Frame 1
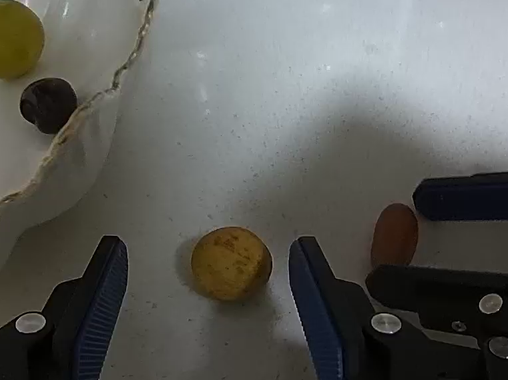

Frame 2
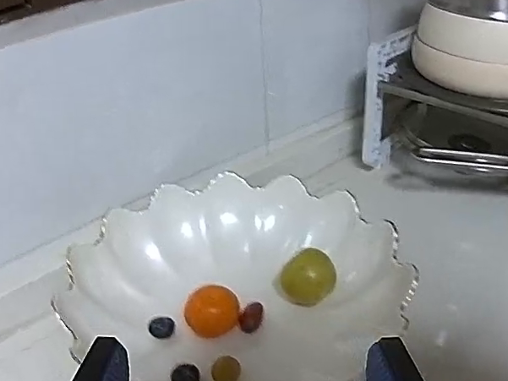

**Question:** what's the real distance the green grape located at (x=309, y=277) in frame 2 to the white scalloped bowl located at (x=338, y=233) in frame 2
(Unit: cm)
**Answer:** 6.8 cm

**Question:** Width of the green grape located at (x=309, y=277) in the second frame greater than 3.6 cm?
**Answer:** yes

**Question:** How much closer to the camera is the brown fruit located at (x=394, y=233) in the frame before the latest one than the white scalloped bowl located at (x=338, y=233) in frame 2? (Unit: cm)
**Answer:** 33.9 cm

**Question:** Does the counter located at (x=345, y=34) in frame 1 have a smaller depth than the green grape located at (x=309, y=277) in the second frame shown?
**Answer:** yes

